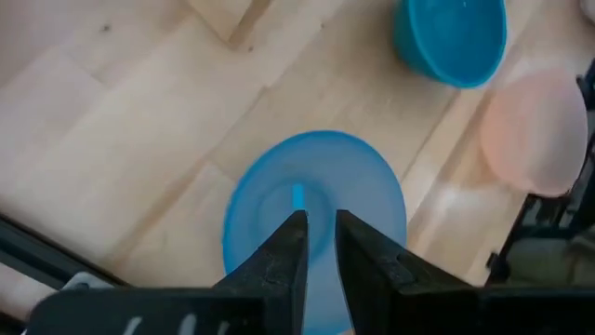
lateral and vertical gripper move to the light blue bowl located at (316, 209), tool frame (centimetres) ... right: 1; down: 9
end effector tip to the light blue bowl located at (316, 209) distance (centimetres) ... 21
